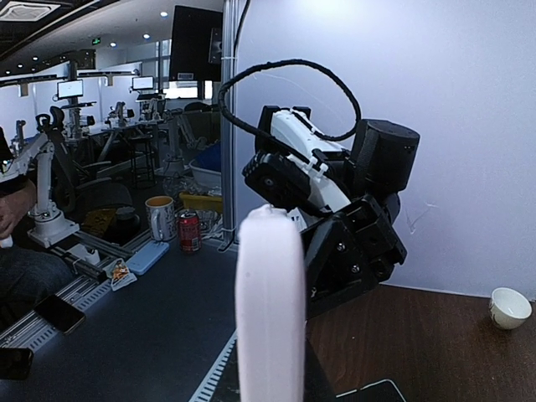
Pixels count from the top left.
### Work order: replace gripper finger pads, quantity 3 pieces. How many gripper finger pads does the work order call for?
3 pieces

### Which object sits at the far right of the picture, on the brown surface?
A small white cup or bowl

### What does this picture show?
A black-and-white robot arm stands by a white partition in a lab-like workspace, with a pale gripper finger in the foreground and a few everyday items on a dark surface to the left.

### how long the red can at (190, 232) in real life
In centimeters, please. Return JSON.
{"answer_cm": 12.0}

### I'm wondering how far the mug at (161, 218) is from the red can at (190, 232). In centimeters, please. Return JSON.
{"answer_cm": 11.5}

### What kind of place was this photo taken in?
It looks like an indoor robotics lab or office workspace.

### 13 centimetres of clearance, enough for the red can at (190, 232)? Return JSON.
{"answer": true}

